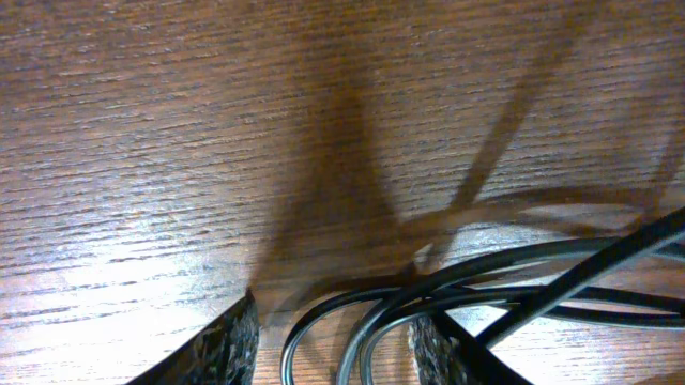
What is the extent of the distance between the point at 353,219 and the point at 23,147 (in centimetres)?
7.6

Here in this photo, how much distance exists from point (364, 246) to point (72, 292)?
0.263ft

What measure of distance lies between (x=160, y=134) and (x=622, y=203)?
0.109m

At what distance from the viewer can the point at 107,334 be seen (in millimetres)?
100

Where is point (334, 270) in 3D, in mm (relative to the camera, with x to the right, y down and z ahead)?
(-2, 20, 91)

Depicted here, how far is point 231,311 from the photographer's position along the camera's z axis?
0.267ft

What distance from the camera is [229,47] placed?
6.8cm

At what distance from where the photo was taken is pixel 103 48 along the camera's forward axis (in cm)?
6.8

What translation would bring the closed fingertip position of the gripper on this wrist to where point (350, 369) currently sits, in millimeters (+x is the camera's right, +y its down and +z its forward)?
(3, 18, 7)

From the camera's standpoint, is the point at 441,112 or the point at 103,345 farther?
the point at 103,345

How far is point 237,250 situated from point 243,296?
0.015 m

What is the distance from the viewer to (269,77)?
0.231 feet

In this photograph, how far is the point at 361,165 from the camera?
79 millimetres

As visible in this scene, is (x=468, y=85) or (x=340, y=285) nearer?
(x=468, y=85)

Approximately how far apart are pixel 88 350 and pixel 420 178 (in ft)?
0.357

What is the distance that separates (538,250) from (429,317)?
1.29 inches

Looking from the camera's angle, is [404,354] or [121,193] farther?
[404,354]

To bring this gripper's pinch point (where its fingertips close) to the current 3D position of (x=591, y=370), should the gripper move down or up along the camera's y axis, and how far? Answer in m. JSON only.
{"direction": "down", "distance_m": 0.023}

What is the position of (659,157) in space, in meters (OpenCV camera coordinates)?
(0.073, -0.008, 0.079)

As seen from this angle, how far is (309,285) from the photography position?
0.305 ft

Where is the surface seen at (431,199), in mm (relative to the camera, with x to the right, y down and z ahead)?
(21, 1, 83)

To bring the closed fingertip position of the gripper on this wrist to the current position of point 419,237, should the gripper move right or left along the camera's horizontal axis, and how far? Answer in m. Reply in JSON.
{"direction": "right", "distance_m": 0.020}

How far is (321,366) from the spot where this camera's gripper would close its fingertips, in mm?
22

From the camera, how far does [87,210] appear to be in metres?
0.083

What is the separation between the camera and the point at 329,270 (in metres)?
0.091
